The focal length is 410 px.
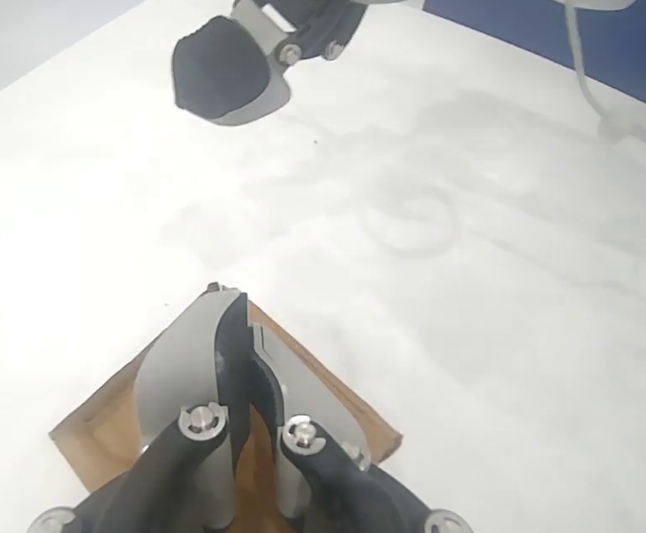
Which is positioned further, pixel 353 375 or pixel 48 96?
pixel 48 96

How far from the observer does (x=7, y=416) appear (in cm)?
17.9

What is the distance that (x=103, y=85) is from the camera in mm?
341

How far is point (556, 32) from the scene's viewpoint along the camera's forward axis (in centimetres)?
43.1

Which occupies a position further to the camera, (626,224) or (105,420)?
(626,224)

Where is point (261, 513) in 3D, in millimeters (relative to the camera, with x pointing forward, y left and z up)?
(177, 28, -118)

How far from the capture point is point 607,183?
341mm

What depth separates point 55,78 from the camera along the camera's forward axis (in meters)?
0.34

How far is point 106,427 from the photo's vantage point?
185 millimetres

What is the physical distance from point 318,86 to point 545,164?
0.616ft

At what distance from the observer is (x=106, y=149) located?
0.30 meters

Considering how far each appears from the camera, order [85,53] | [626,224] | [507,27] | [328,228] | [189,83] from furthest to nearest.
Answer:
1. [507,27]
2. [85,53]
3. [626,224]
4. [328,228]
5. [189,83]

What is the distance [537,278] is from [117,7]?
2.08 metres

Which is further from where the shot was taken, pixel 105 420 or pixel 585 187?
pixel 585 187

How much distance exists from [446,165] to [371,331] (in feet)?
0.51

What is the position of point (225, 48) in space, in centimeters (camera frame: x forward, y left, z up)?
(17.9, 4.1, 9.1)

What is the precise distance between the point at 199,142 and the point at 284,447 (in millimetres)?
280

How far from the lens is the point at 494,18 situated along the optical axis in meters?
0.44

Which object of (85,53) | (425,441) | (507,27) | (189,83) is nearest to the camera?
(189,83)

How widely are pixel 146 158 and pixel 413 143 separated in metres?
0.20

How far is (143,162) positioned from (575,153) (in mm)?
332

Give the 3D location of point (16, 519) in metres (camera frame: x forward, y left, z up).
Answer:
(0.153, 0.146, -0.120)

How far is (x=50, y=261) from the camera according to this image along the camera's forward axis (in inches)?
9.33
